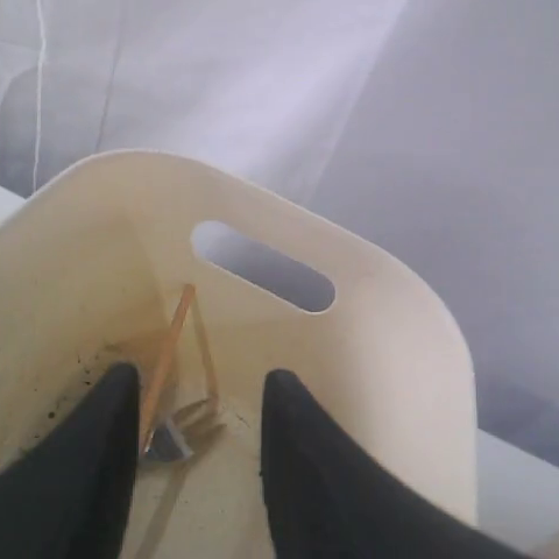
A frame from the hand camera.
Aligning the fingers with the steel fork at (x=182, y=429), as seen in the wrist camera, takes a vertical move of 14cm down.
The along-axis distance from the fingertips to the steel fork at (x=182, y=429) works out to 18cm.
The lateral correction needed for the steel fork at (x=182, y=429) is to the left.
